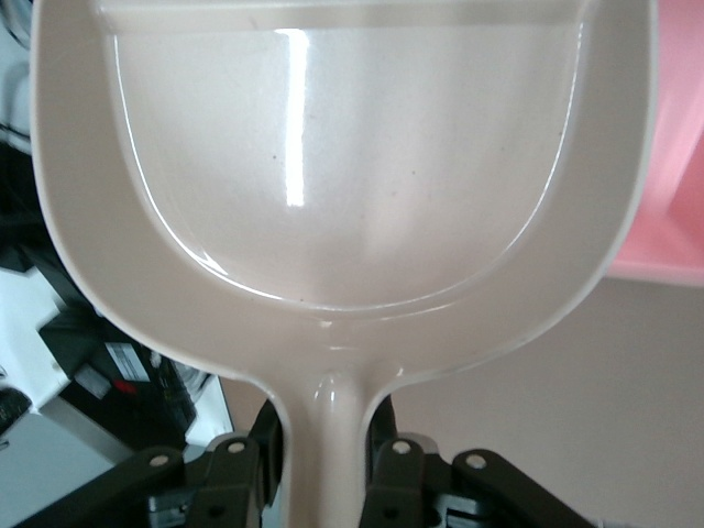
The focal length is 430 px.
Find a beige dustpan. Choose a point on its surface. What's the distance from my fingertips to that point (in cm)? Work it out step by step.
Where the fingertips would meet: at (328, 429), depth ≈ 16.4 cm
Beige dustpan: at (341, 186), depth ≈ 20.2 cm
Forward = object depth - fingertip depth = 20.2 - 16.4 = 3.8 cm
Right of the fingertips ≈ 0.4 cm
Down from the fingertips ≈ -10.1 cm
Distance = √(forward² + right² + down²) = √(3.8² + 0.4² + (-10.1)²) = 10.8 cm
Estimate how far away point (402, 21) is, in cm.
18.7
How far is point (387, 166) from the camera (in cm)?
20.0
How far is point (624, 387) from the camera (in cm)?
54.4
